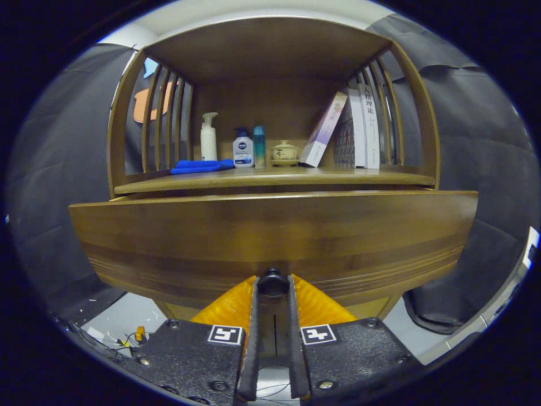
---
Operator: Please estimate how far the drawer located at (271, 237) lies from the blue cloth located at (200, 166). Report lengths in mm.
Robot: 353 mm.
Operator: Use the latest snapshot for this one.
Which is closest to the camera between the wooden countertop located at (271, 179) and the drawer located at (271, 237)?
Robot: The drawer.
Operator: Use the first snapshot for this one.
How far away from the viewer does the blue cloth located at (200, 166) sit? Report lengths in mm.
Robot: 415 mm.
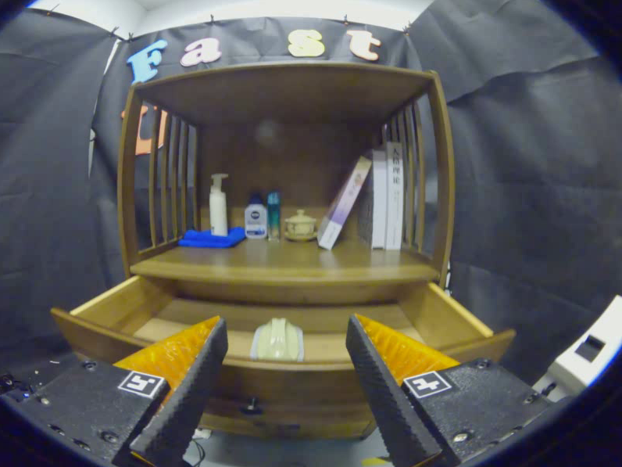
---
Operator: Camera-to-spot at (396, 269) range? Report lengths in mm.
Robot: 407 mm.
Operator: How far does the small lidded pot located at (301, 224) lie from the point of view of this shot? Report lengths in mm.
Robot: 626 mm.
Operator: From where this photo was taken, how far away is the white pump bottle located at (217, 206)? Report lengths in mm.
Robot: 609 mm.
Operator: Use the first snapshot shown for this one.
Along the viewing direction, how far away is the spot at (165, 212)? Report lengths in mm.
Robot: 133 mm.
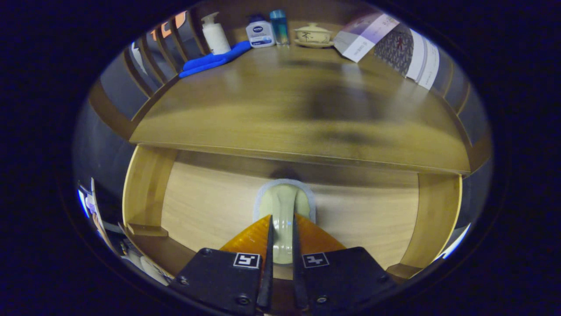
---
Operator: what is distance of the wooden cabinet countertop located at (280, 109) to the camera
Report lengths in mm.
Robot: 108 mm.
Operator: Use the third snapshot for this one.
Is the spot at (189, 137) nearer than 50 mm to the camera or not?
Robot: No.
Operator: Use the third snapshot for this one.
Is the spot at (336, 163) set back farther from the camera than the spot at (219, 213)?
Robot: No.
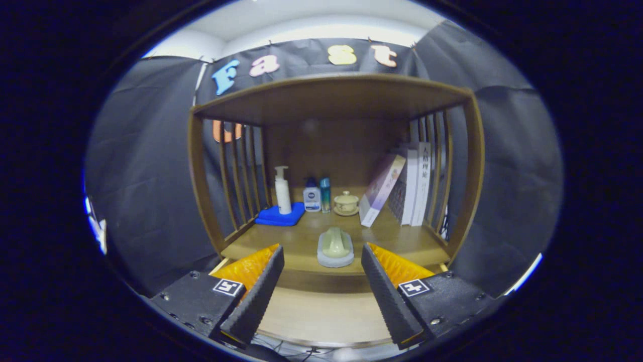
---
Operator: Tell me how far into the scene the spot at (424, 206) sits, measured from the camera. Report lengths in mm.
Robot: 388 mm.
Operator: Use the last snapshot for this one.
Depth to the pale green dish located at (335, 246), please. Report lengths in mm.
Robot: 287 mm.
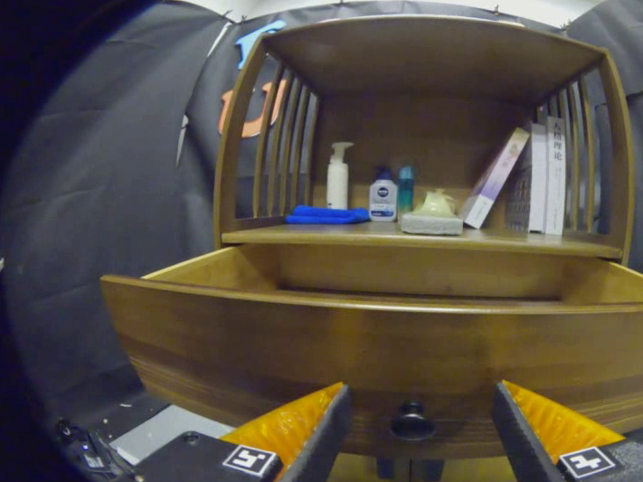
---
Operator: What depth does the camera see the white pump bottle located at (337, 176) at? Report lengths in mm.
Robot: 604 mm.
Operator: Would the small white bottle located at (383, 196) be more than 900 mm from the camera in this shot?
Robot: No.
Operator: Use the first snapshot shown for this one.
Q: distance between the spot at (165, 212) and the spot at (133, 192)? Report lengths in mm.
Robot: 159 mm.
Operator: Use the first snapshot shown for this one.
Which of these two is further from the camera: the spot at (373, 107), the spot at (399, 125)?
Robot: The spot at (373, 107).
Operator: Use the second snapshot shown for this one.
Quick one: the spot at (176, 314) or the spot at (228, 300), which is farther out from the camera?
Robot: The spot at (228, 300).
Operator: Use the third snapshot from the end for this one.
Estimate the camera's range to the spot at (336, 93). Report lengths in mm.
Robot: 114 mm.
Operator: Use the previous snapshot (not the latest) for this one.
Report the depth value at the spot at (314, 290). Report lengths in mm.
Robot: 314 mm.
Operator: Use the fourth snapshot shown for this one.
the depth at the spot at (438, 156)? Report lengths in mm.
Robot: 321 mm.
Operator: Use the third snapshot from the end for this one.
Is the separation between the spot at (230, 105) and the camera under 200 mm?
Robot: Yes.
